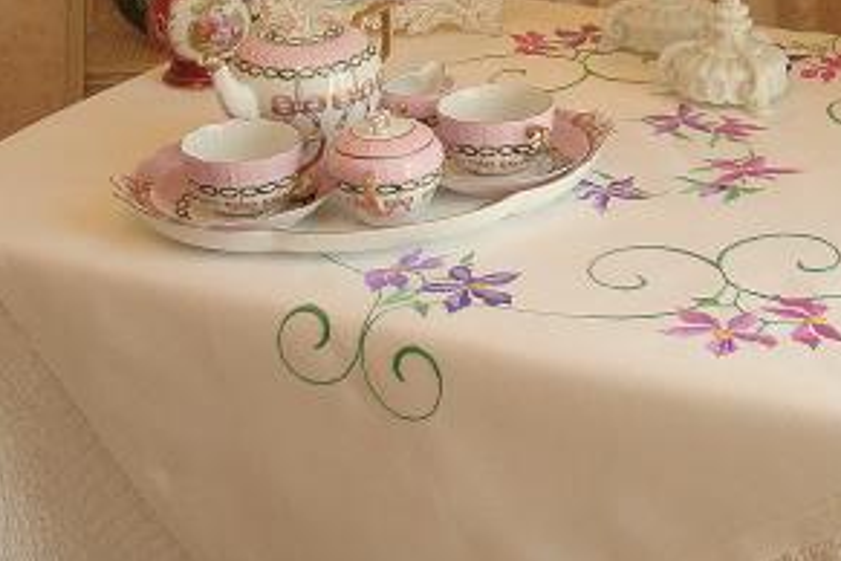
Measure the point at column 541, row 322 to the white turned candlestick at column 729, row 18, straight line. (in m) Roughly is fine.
0.5 m
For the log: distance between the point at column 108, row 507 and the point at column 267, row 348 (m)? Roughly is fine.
0.2 m
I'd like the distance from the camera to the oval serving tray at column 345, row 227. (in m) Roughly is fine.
1.9 m
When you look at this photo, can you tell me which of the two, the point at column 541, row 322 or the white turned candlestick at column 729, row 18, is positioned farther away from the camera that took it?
The white turned candlestick at column 729, row 18
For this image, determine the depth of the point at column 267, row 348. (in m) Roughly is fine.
1.9 m
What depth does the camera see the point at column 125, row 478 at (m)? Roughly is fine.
2.0 m
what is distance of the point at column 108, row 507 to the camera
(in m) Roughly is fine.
2.0 m
